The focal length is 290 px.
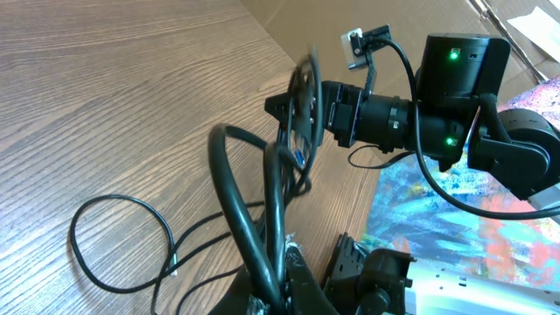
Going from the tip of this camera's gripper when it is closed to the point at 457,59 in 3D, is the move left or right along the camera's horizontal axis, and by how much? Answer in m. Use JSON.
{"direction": "right", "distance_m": 0.165}

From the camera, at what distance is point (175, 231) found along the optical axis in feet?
1.339

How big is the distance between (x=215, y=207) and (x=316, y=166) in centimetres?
30.4

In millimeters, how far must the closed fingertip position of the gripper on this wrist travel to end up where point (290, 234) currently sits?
456

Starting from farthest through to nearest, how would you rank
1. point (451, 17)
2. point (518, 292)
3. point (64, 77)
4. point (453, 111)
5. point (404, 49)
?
point (404, 49)
point (451, 17)
point (64, 77)
point (518, 292)
point (453, 111)

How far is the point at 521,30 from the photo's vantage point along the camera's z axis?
634 millimetres

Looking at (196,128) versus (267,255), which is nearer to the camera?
(267,255)

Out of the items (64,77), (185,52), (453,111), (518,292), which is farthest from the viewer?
(185,52)

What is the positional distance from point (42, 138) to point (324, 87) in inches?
14.17

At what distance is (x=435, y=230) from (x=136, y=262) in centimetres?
97.1

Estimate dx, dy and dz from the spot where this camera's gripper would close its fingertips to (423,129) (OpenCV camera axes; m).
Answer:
(0.151, -0.063, 0.203)

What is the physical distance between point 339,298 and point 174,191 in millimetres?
308

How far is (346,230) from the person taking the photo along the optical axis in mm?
649

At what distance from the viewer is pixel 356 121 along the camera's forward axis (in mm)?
312

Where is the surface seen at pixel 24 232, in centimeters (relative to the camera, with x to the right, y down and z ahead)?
(-27.9, 8.1, 30.7)

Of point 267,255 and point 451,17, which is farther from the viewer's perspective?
point 451,17

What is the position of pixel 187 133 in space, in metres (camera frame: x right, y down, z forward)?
(-0.167, -0.044, 0.507)

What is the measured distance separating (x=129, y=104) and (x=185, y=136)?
101 mm

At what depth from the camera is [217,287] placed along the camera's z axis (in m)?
0.407

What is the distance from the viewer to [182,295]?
373mm

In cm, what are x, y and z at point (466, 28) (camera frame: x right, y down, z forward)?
(44.5, -31.0, 67.4)

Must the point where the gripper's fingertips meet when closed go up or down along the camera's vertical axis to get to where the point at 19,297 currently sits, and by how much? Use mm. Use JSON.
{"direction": "down", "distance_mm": 105}

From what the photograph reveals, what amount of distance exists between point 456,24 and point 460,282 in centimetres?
60.4

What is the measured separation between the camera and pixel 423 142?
0.302 metres

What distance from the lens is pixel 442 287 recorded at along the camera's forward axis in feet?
1.220

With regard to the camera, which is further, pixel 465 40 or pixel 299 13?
pixel 299 13

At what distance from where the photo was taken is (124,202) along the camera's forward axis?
1.262 feet
